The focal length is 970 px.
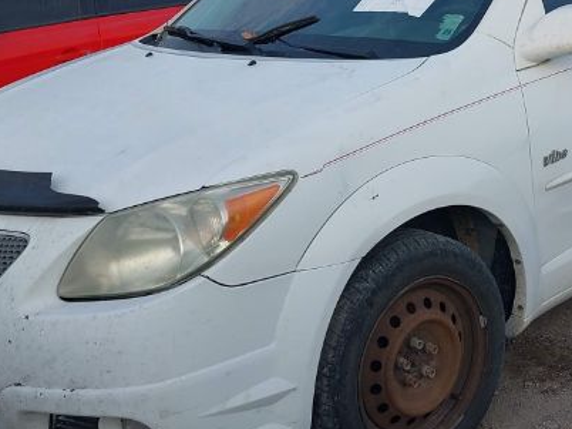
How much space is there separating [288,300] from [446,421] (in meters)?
0.79

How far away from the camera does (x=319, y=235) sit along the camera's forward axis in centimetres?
246

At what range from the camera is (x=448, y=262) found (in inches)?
107

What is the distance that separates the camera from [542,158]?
3.00 m

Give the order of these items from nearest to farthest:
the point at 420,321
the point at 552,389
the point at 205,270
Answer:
1. the point at 205,270
2. the point at 420,321
3. the point at 552,389

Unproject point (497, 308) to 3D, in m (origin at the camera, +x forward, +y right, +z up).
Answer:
(2.91, 0.64, -0.29)

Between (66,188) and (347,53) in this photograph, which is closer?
(66,188)

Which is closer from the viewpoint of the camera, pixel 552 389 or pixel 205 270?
pixel 205 270

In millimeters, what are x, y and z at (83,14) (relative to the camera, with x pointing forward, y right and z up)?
(6039, -1242, 1228)

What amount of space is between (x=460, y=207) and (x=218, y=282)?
2.88 ft

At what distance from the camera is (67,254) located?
2.40 m

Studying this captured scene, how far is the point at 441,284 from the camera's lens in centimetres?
278

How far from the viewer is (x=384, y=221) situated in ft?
8.38

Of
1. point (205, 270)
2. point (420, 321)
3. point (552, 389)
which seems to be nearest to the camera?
point (205, 270)

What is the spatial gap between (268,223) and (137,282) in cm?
34

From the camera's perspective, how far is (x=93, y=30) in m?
6.01

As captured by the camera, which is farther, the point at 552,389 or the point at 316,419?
the point at 552,389

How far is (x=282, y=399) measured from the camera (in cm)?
246

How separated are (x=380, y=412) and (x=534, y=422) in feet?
2.27

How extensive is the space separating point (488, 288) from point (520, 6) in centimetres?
91

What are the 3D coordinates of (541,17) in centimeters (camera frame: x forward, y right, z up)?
(303, 82, 63)

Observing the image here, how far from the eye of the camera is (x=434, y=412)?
9.46ft

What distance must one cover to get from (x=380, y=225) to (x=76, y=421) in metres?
0.92
